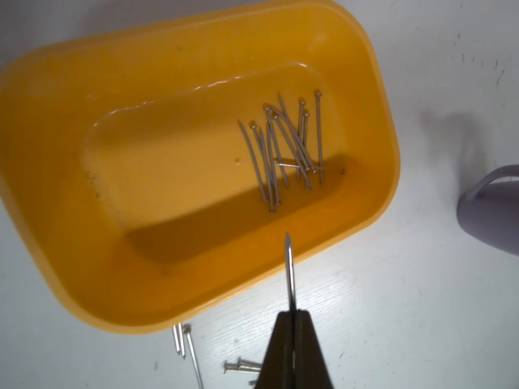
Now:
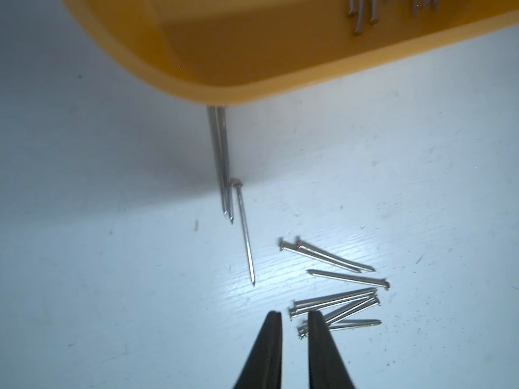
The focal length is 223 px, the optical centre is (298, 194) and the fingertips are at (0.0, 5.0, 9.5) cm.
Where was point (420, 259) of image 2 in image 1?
[342, 354]
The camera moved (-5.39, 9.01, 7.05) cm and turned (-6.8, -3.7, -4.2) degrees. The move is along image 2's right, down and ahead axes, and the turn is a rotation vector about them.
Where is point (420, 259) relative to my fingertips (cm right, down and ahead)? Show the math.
Same point in image 1: (342, 354)
Lens distortion: small
Without the rotation = (342, 354) rotated by (6.8, 3.7, 4.2) degrees = (343, 322)
Disparity in x = 343 - 420 = -77 px
Pixels from centre = 343 - 298 = 45 px
Depth = (focal length * move right - pixels from centre * move ahead) / disparity = (223 * (-5.39) - 45 * 7.05) / (-77) = (-1201.97 - 317.25) / (-77) = -1519.22 / (-77) = 19.7 cm
Right of the camera: about 10.8 cm
Down from the camera: about 5.3 cm
Offset = (right, down, depth) - fingertips = (10.8, 5.3, 19.7) - (0.0, 5.0, 9.5) = (10.8, 0.3, 10.2) cm
Between the fingers? no
